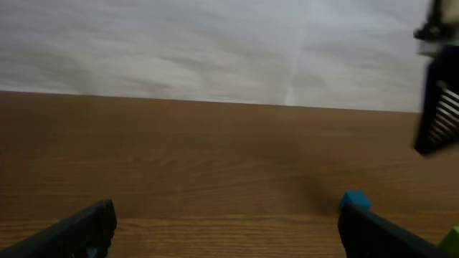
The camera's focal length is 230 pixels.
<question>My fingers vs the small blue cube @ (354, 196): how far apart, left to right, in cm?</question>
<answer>17.5 cm to the right</answer>
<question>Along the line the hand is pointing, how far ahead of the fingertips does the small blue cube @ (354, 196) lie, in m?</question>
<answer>0.194 m</answer>
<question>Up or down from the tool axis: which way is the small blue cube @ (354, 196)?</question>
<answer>down</answer>
